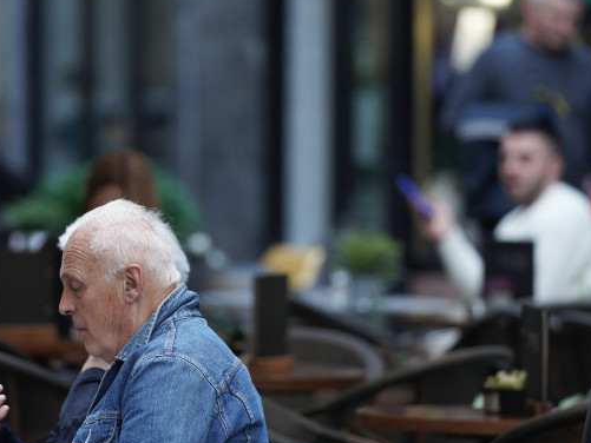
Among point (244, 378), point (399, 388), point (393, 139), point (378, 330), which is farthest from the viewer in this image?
point (393, 139)

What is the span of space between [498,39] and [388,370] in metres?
4.76

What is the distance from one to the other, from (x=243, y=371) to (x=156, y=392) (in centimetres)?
38

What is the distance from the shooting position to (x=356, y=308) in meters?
15.8

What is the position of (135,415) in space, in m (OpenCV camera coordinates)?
(-0.27, 0.33, 6.17)

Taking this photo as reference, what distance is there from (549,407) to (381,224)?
13815 mm

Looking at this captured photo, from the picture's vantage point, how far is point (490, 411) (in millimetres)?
9762

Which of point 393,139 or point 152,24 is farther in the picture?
point 152,24

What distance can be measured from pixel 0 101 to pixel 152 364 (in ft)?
83.6

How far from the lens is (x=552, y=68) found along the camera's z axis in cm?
1713

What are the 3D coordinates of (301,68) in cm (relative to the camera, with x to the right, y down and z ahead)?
(4, -106, 2512)

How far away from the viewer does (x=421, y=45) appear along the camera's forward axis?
918 inches

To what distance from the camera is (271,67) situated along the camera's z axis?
2517 cm

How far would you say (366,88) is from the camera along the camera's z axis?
940 inches

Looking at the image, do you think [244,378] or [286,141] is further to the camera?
[286,141]

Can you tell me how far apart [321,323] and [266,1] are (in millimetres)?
10348

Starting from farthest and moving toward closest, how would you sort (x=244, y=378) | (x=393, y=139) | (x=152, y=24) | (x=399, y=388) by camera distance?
(x=152, y=24)
(x=393, y=139)
(x=399, y=388)
(x=244, y=378)

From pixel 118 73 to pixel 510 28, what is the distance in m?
8.20

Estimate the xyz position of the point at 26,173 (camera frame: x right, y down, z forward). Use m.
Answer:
(-2.29, -0.41, 30.90)

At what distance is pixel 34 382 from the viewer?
10601 millimetres

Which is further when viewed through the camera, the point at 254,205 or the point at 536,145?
the point at 254,205

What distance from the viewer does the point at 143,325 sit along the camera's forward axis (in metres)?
6.53

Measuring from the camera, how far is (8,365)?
34.3 feet
